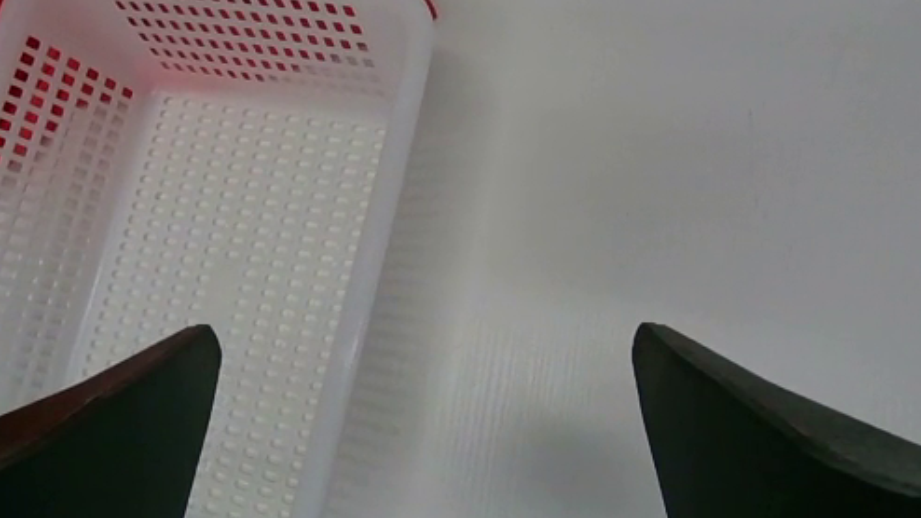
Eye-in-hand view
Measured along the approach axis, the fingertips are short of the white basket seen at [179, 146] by 29.1 cm.
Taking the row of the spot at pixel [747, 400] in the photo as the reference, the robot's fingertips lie above it.
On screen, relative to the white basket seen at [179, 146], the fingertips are lower.
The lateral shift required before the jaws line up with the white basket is 16.8 cm left.
